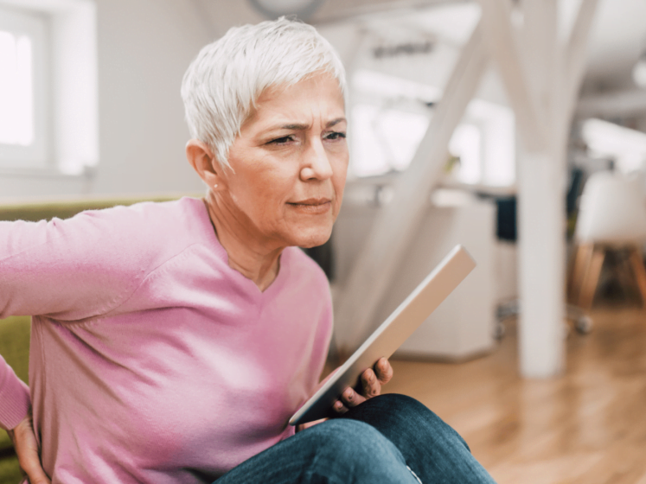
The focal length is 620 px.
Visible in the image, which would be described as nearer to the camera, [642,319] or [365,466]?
[365,466]

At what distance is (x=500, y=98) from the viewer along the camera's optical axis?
6973 millimetres

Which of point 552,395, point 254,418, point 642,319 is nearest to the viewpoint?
point 254,418

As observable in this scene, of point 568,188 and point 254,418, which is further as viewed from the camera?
point 568,188

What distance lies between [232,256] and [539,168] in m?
2.13

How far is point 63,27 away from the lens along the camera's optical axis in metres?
3.31

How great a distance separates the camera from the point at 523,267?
270 centimetres

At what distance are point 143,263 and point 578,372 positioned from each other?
255 cm

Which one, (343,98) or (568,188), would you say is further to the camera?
(568,188)

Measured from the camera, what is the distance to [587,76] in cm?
778

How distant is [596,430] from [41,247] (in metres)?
1.91

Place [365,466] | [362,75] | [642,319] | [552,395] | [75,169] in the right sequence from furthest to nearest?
1. [362,75]
2. [642,319]
3. [75,169]
4. [552,395]
5. [365,466]

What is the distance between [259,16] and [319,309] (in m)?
3.73

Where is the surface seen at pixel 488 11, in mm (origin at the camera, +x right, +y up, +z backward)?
(585, 816, -2196)

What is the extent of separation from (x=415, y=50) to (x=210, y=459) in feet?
16.6

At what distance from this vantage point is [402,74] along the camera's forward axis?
19.1 ft

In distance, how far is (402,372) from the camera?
111 inches

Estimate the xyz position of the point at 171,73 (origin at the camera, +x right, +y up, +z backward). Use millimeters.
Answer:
(-929, 1032, -3779)

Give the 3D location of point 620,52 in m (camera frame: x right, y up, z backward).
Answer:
(3.17, 2.02, -6.63)

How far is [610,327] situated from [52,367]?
3.96 meters

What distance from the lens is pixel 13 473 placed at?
1.02 m

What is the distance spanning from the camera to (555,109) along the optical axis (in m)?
2.64

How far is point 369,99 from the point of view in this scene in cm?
553
